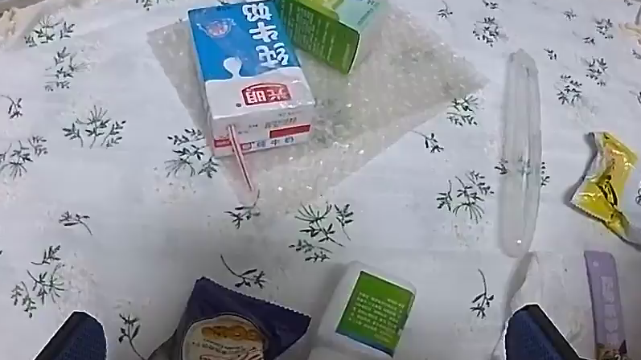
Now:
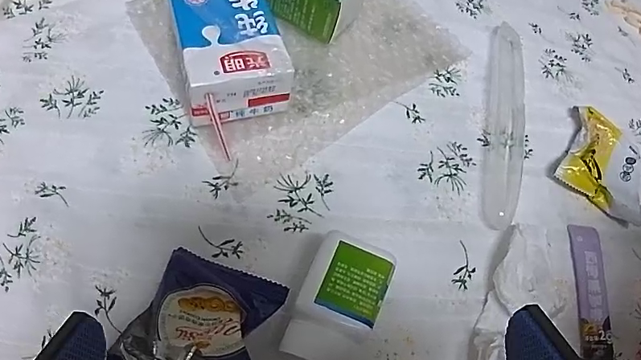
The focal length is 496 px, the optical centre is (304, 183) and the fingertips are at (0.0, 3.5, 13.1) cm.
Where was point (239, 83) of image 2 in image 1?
[260, 115]
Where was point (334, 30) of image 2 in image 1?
[353, 61]
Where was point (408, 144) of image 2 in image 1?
[426, 173]
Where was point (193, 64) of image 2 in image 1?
[215, 96]
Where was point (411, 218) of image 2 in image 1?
[430, 247]
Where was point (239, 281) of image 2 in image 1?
[261, 310]
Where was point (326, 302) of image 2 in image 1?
[347, 331]
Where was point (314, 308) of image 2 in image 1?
[335, 337]
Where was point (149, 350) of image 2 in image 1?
out of view
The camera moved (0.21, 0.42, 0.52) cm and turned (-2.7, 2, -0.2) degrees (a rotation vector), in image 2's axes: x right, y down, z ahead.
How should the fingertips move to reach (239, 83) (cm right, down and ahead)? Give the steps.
In image 1: (260, 115)
Lens distortion: small
Without the rotation = (260, 115) rotated by (2.7, -2, 0.2) degrees = (242, 91)
Disparity in y = 91 - 83 = 8 px, too small to triangulate
Depth ≈ 28.8 cm
Right of the camera ≈ -3.9 cm
Down from the camera ≈ -5.9 cm
From the fingertips = (right, down, depth) - fingertips = (-3.9, -5.9, 28.8) - (0.0, 3.5, 13.1) = (-3.9, -9.4, 15.7) cm
Between the fingers? no
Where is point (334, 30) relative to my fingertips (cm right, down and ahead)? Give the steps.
In image 1: (353, 61)
Lens distortion: small
Without the rotation = (353, 61) rotated by (2.7, -2, 0.2) degrees = (337, 36)
Disparity in y = 36 - 30 = 6 px, too small to triangulate
Depth ≈ 34.9 cm
Right of the camera ≈ 2.2 cm
Down from the camera ≈ -11.1 cm
From the fingertips = (right, down, depth) - fingertips = (2.2, -11.1, 34.9) - (0.0, 3.5, 13.1) = (2.2, -14.6, 21.8) cm
Between the fingers? no
